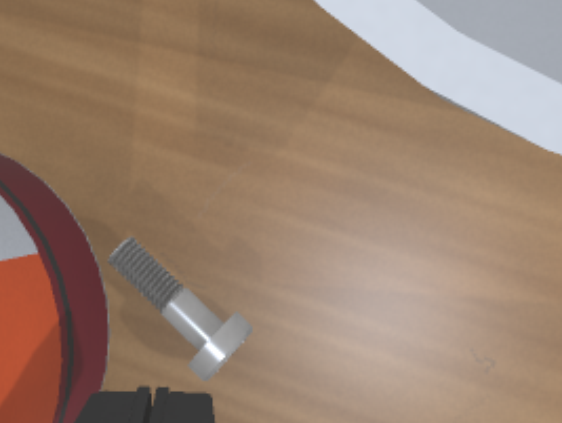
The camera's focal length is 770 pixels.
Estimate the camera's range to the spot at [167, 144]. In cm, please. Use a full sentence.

The camera is separated from the spot at [167, 144] by 13.2 cm.

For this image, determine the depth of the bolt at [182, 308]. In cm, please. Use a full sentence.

Judging by eye, the bolt at [182, 308] is 12.4 cm from the camera.

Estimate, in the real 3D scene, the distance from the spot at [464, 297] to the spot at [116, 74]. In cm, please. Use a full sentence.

The estimated distance from the spot at [116, 74] to the spot at [464, 297] is 7.0 cm.

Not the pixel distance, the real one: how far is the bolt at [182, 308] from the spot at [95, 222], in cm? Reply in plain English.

Straight-line distance, the bolt at [182, 308] to the spot at [95, 222]: 2.4 cm.

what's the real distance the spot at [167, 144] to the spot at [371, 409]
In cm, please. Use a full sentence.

distance from the spot at [167, 144] to the spot at [371, 409] is roughly 5.6 cm

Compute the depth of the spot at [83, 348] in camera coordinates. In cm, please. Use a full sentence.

Relative to the camera, the spot at [83, 348] sits at a depth of 12.0 cm.

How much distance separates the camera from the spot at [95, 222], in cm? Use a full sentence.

Seen from the camera, the spot at [95, 222] lies at a depth of 13.5 cm.

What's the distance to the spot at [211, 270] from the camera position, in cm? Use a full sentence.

The photo places the spot at [211, 270] at a depth of 13.2 cm.

